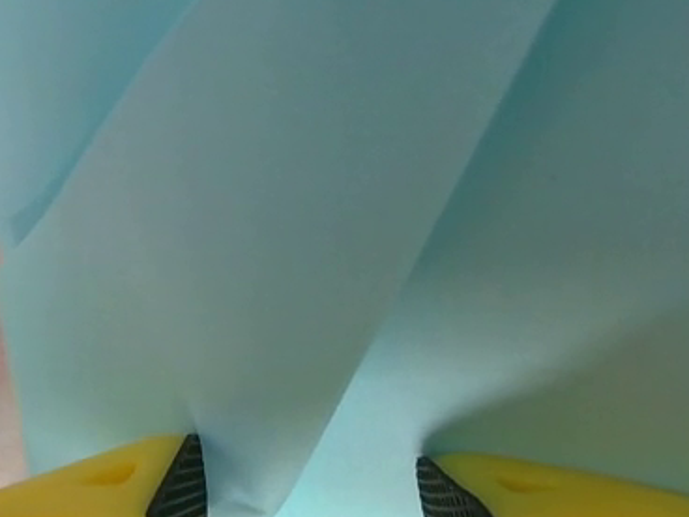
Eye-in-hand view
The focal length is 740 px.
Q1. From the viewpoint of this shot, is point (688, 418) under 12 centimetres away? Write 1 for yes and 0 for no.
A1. 1

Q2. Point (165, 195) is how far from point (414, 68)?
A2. I get 3.1 centimetres.

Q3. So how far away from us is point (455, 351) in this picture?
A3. Approximately 7.4 centimetres.

